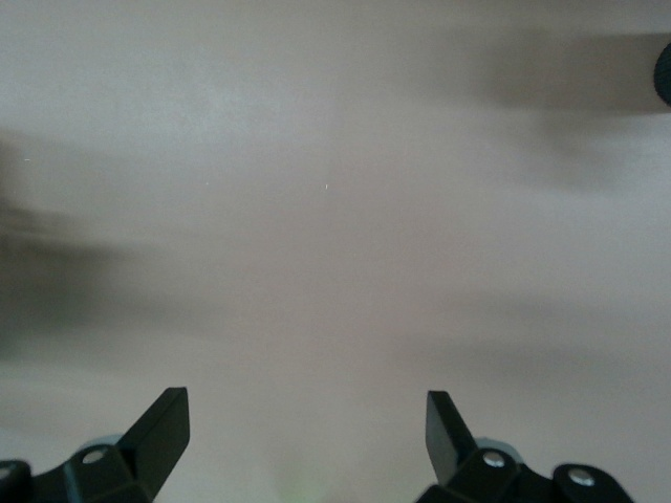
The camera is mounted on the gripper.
Input: Roughly how far is the spot at <129, 410> from the spot at <239, 358> in the actual scene (cm)?
Output: around 21.5 centimeters
Input: How far is the spot at <77, 473> located from the spot at <529, 184> (cm)?
Output: around 57.5 centimeters
Input: From this vantage point, how far off is the spot at <529, 184> (cm)?
Output: around 55.1 centimeters
Input: How distant is the spot at <501, 138> from the spot at <278, 375> (cm)?
Output: around 47.3 centimeters
Input: So how far away from us is the spot at <77, 473> in this picture (cm)?
Output: around 10.2 centimeters
Input: the depth at the spot at <501, 138> (cm)?
Output: around 54.4 centimeters
Input: what depth is the spot at <239, 358> at
(Unit: cm)
Output: around 63.1 centimeters
